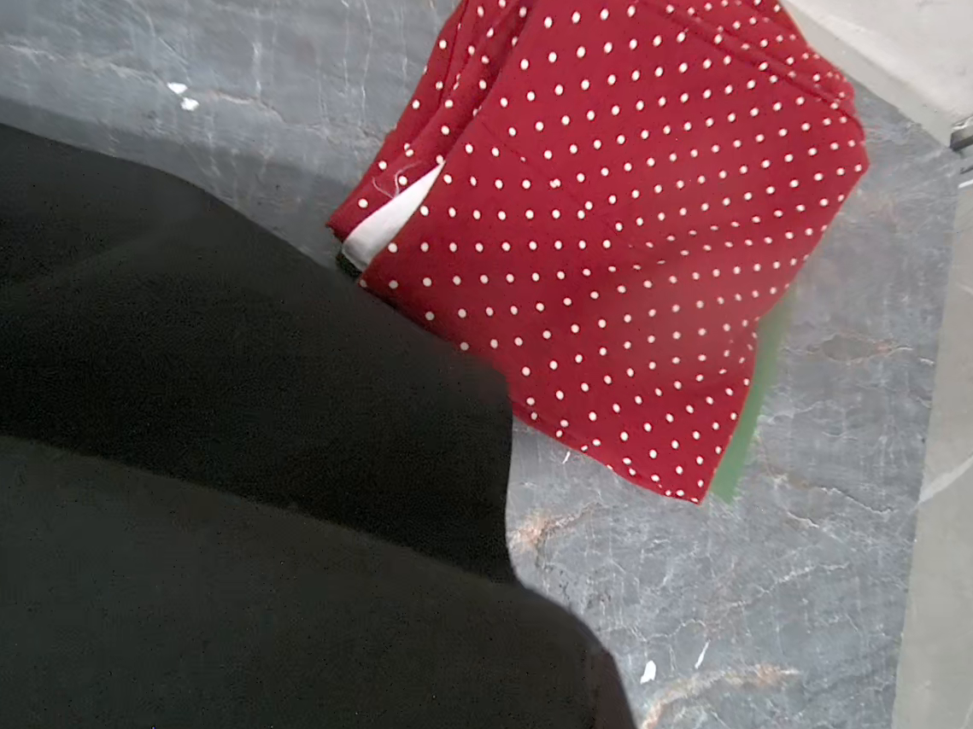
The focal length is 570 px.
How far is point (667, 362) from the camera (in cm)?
26.0
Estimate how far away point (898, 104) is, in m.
0.44
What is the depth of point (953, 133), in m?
0.47
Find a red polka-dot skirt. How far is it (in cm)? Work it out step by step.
Location: (598, 196)
Endpoints: (423, 76), (792, 278)
Apparent size = sqrt((792 - 423)^2 + (278 - 76)^2) = 421 px
True size: about 19.2 cm
Depth = focal length * true size / apparent size = 570 * 19.2 / 421 = 26.0 cm
